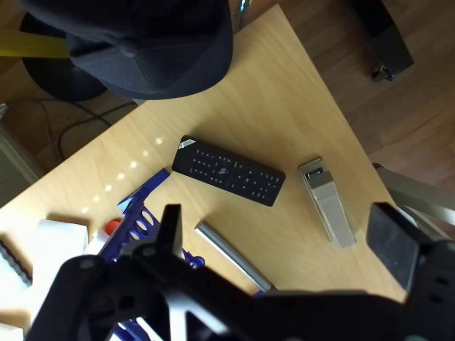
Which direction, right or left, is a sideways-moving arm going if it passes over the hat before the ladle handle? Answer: right
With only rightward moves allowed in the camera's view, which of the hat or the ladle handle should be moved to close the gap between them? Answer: the hat
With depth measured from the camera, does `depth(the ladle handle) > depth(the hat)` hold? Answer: yes
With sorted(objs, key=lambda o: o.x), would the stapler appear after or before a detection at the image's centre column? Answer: after
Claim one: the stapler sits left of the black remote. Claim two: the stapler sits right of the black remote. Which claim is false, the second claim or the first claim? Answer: the first claim
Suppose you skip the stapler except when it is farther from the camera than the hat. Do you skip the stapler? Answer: no
